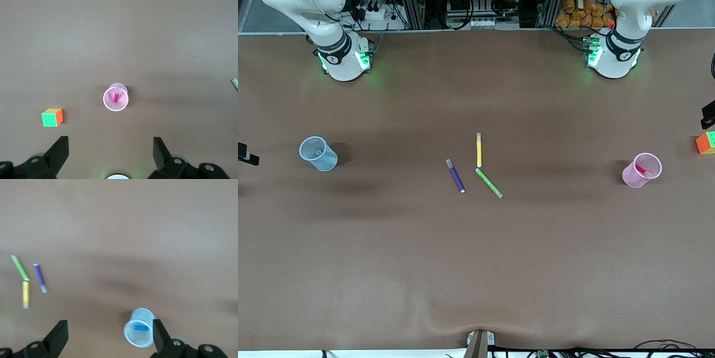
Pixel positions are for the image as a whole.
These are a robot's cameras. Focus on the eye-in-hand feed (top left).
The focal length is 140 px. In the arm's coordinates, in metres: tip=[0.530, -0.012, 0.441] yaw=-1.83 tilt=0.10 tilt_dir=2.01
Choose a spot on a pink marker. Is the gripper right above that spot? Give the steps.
Pink marker: pixel (116, 97)
Where the gripper would land: (125, 93)
Offset right in the picture ≈ -0.036 m
Offset up in the picture ≈ -0.024 m
Picture right, in the arm's axes = (cos(yaw), sin(yaw)) = (cos(-1.83), sin(-1.83)) = (-0.256, -0.967)
Picture up, in the arm's axes = (-sin(yaw), cos(yaw)) = (0.967, -0.256)
Move = offset right × picture right + offset up × picture up = -0.036 × (-0.256, -0.967) + (-0.024) × (0.967, -0.256) = (-0.014, 0.041) m
Target = tip + move = (0.530, -0.012) + (-0.014, 0.041) = (0.516, 0.029) m
Length of the move = √((-0.014)² + 0.041²) = 0.043 m
Lined up (within 0.02 m)? 0.043 ≥ 0.02, so no
